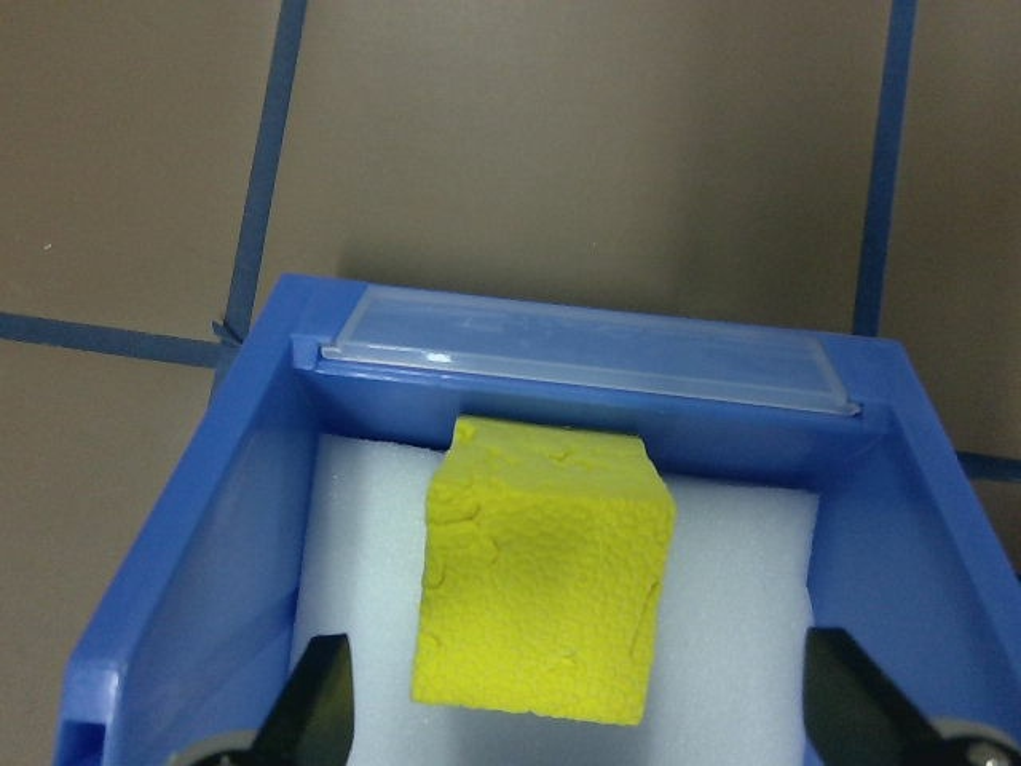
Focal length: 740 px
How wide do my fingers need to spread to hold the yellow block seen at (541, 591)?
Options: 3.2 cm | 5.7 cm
5.7 cm
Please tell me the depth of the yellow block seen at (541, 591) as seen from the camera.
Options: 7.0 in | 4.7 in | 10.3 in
7.0 in
